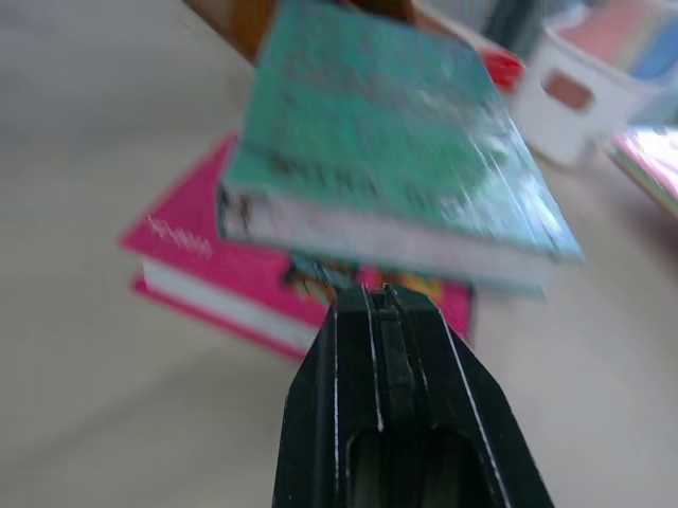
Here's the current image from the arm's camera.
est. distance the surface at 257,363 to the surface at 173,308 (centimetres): 4
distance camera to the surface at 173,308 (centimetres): 18
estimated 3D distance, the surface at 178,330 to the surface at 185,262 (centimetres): 3
